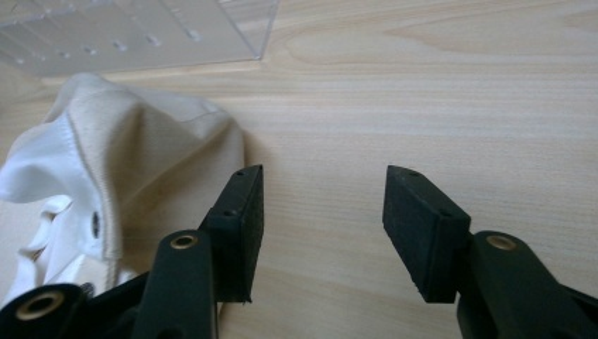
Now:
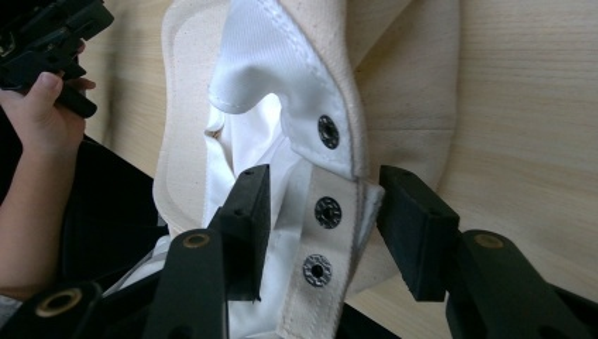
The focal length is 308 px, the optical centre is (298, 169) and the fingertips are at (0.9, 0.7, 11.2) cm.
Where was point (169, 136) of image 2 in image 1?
out of view
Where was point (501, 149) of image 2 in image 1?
[274, 266]
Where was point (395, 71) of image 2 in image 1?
[188, 197]
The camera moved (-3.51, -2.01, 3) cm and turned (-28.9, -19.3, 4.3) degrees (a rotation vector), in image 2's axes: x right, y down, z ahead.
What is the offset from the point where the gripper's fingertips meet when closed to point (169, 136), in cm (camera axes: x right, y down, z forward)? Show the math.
In image 1: out of view, so can't triangulate
Estimated depth ≈ 26.7 cm
Right of the camera = (x − centre x) × depth ÷ focal length = (169 − 298) × 26.7 ÷ 308 = -11.2 cm
Down from the camera = (y − centre y) × depth ÷ focal length = (136 − 169) × 26.7 ÷ 308 = -2.9 cm
Offset = (right, down, depth) − fingertips = (-11.2, -2.9, 26.7) − (0.9, 0.7, 11.2) = (-12.1, -3.6, 15.5) cm
Between the fingers? no
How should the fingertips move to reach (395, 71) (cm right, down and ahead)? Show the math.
In image 1: (188, 197)
Lens distortion: small
Without the rotation = (188, 197) rotated by (28.9, 19.3, -4.3) degrees = (290, 40)
Shift in x = 290 − 395 = -105 px
Pixels from centre = 290 − 298 = -8 px
Depth = (focal length × move right − pixels from centre × move ahead) ÷ shift = (308 × (-3.51) − (-8) × 3) ÷ (-105) = (-1081.08 − (-24)) ÷ (-105) = -1057.08 ÷ (-105) = 10.1 cm
Right of the camera = (x − centre x) × depth ÷ focal length = (395 − 298) × 10.1 ÷ 308 = 3.2 cm
Down from the camera = (y − centre y) × depth ÷ focal length = (71 − 169) × 10.1 ÷ 308 = -3.2 cm
Offset = (right, down, depth) − fingertips = (3.2, -3.2, 10.1) − (0.9, 0.7, 11.2) = (2.3, -3.9, -1.1) cm
Between the fingers? no
